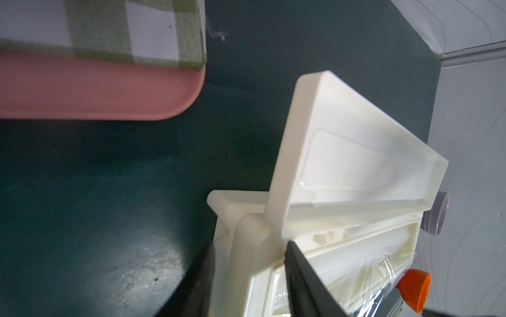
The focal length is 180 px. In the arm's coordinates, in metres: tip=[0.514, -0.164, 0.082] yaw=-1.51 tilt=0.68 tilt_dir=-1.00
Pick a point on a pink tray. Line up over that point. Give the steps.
Pink tray: pixel (50, 87)
Going straight down, the gripper lands at: (251, 255)
Gap right in the image: about -0.078 m
Gap up in the image: about 0.082 m
Image right, in the arm's axes = (cos(yaw), sin(yaw)) = (cos(-1.51), sin(-1.51)) = (0.061, -0.998)
Image up, in the arm's axes = (-sin(yaw), cos(yaw)) = (0.998, 0.061)
Move = gap right * image right + gap up * image up = -0.078 * (0.061, -0.998) + 0.082 * (0.998, 0.061) = (0.077, 0.083) m
Goal = tip + move = (0.514, -0.164) + (0.077, 0.083) = (0.591, -0.081) m
Length of the move = sqrt(0.077^2 + 0.083^2) = 0.113 m
Lined up already (within 0.02 m)? 0.113 >= 0.02, so no
